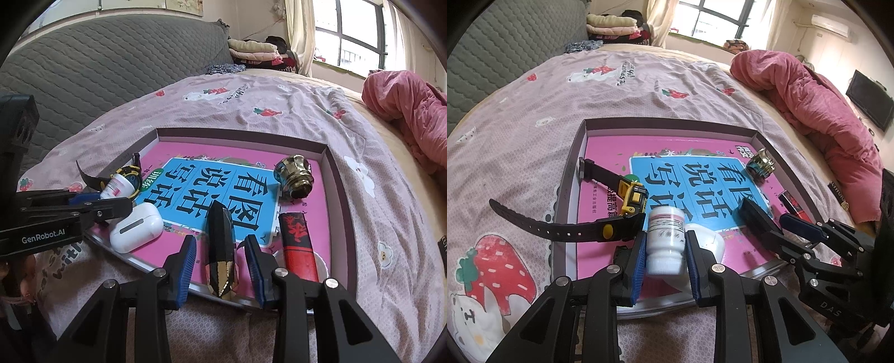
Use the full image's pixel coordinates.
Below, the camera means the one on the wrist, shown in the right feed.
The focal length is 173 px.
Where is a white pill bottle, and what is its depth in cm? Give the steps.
Location: (666, 223)
Endpoints: (646, 242), (685, 242)
Apparent size = 685 − 646 = 39 px
Real size ≈ 2.4 cm
Depth = focal length × real size / apparent size = 173 × 2.4 / 39 = 10.6 cm
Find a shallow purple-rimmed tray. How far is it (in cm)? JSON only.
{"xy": [670, 123], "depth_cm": 24.3}
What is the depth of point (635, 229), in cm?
11.6
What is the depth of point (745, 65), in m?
0.699
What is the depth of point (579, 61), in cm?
46.4
